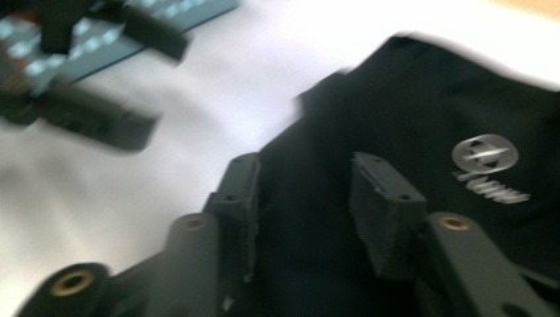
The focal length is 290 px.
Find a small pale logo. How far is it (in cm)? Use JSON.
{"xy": [485, 159], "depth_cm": 16.4}
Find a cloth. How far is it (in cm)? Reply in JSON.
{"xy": [428, 119], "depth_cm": 18.6}
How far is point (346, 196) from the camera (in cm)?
15.8
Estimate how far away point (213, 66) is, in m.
0.247
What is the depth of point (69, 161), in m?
0.198
